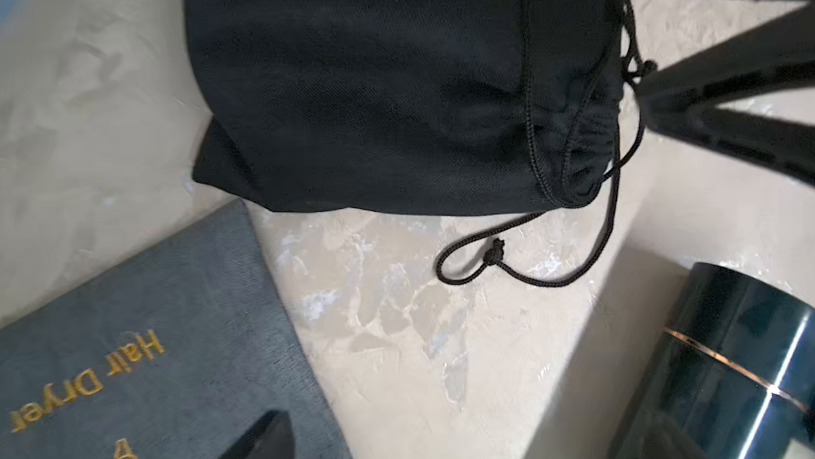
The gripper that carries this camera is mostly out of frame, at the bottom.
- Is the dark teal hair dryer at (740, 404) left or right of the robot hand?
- Right
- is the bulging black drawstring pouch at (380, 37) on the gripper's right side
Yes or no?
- No
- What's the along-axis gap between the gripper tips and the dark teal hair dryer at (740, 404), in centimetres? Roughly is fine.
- About 7 centimeters
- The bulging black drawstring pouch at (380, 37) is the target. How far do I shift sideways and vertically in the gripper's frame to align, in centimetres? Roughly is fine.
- Left 4 centimeters, then up 6 centimeters
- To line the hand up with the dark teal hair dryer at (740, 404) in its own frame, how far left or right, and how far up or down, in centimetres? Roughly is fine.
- Right 12 centimeters, then down 8 centimeters
